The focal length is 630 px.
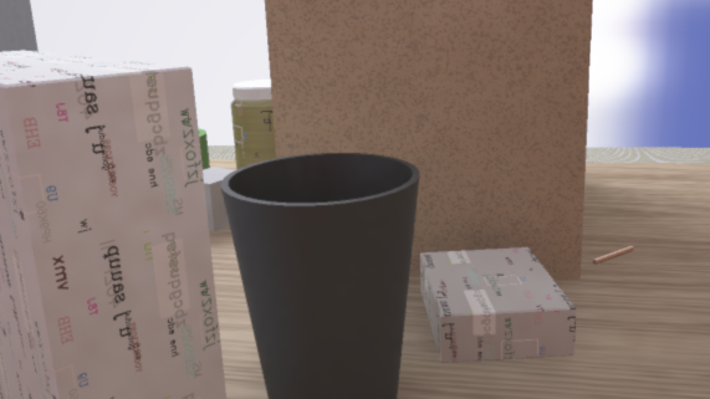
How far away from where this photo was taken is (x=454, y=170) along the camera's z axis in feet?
1.34

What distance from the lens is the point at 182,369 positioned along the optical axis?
0.805 feet

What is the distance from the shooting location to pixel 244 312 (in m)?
0.40

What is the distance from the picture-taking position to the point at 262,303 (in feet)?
0.86

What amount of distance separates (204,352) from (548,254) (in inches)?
9.82

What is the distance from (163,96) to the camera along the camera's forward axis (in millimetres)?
218

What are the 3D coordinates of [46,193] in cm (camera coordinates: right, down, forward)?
(-9.6, -0.2, 20.0)

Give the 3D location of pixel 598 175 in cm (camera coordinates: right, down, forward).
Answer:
(25.3, -2.5, 65.0)

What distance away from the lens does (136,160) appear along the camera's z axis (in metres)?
0.22

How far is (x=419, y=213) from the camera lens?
42.0 cm

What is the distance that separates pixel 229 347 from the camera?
35.8 centimetres

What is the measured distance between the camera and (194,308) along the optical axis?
0.24 meters

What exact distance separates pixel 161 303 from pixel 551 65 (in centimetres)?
26.7

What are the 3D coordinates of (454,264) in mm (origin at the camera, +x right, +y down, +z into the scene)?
(60, 39, 383)

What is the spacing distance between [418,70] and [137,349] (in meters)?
0.24
